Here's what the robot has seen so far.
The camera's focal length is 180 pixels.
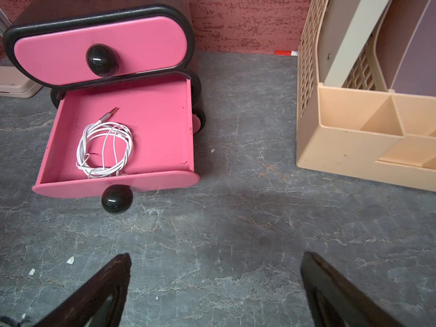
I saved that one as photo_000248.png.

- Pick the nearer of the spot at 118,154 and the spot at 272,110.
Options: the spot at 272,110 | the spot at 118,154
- the spot at 118,154
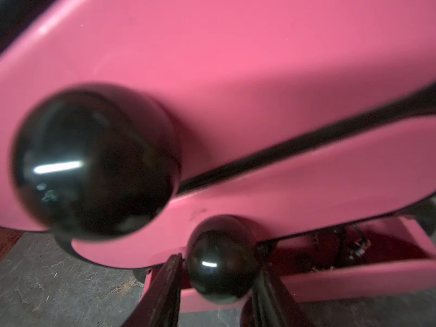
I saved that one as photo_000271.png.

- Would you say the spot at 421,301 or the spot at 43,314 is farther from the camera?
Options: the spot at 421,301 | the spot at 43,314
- the spot at 43,314
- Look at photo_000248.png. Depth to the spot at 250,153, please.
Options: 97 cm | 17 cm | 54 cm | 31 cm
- 31 cm
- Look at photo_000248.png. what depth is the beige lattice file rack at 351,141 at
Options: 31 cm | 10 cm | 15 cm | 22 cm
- 22 cm
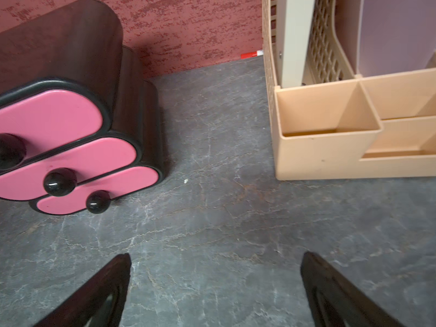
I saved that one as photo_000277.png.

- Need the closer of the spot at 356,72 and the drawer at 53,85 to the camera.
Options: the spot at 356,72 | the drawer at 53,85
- the drawer at 53,85
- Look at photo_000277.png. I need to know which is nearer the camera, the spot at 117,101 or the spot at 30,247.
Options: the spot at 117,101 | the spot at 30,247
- the spot at 117,101
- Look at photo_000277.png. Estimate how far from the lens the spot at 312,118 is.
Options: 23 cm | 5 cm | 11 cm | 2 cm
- 23 cm
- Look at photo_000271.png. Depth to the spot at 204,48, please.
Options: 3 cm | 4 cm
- 4 cm
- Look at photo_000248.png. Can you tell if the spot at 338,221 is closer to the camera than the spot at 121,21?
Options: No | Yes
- No
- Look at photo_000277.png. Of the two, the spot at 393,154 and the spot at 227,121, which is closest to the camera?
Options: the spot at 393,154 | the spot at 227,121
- the spot at 393,154
